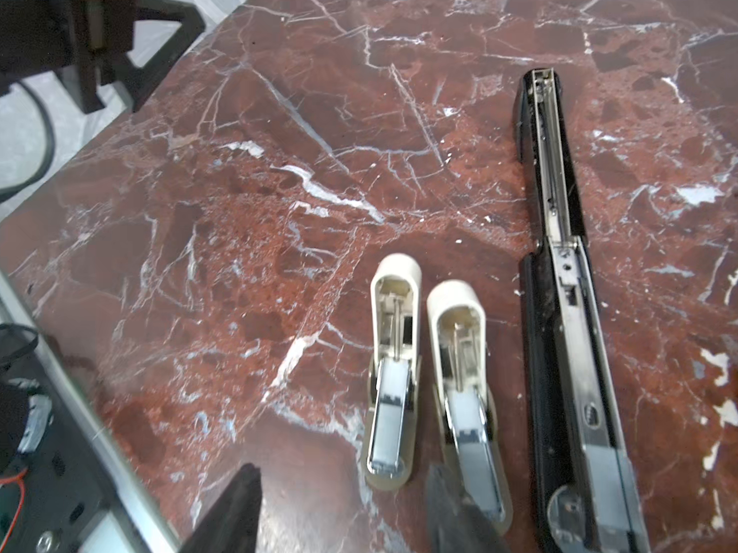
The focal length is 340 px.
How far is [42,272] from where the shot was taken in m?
0.298

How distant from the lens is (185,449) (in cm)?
20.2

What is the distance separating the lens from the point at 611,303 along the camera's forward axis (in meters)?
0.205

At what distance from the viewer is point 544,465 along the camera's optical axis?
167 millimetres

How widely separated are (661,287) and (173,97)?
490 millimetres

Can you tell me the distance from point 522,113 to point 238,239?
234mm

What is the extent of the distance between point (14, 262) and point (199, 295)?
0.235 metres

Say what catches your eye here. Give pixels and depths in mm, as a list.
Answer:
- stapler [568,348]: 166 mm

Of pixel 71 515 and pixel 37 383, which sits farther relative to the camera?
pixel 37 383

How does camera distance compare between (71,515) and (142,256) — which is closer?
(71,515)

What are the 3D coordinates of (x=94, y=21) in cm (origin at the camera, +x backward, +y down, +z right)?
(-13.6, -10.1, -11.6)

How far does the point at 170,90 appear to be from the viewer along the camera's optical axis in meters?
0.405

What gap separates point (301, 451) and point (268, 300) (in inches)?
3.91

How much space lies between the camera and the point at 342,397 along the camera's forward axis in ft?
0.665

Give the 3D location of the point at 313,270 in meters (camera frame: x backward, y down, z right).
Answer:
(-0.247, -0.004, -0.042)

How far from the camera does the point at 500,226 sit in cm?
23.9

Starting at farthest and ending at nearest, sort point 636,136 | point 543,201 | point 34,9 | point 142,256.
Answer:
point 142,256
point 636,136
point 543,201
point 34,9

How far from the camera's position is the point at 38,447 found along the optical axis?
8.07 inches
